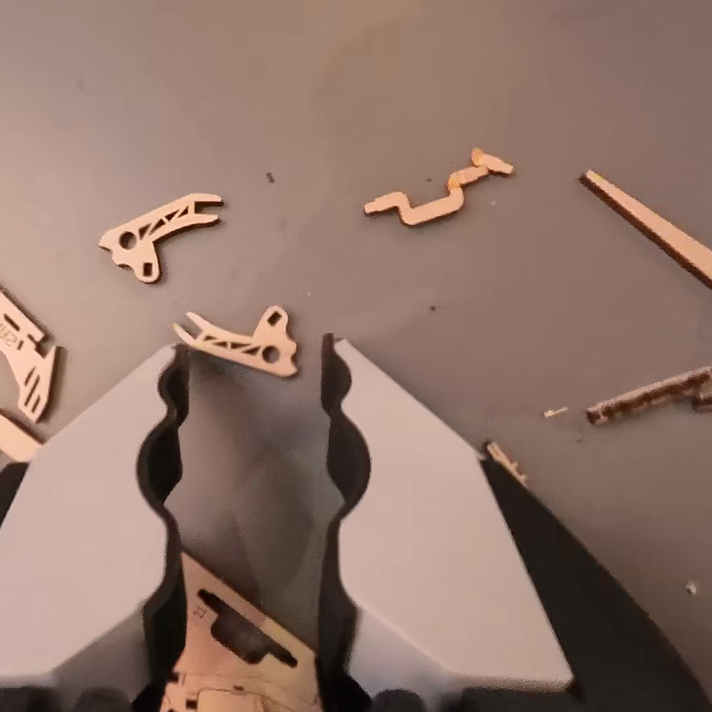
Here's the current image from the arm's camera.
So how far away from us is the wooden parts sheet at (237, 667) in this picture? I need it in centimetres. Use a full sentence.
Looking through the camera, the wooden parts sheet at (237, 667) is about 14.5 centimetres away.
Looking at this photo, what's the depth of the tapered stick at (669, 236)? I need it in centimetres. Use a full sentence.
The camera is separated from the tapered stick at (669, 236) by 16.5 centimetres.
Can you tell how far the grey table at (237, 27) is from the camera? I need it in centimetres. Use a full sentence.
From where the picture was taken, the grey table at (237, 27) is about 15.8 centimetres away.
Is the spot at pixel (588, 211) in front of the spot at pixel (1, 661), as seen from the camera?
No.
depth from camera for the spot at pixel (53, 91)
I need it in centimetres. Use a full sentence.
The spot at pixel (53, 91) has a depth from the camera of 15.1 centimetres.
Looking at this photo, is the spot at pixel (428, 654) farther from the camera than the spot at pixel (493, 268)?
No.
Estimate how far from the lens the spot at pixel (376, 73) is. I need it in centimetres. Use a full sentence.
Relative to the camera, the spot at pixel (376, 73) sits at a depth of 16.1 centimetres.
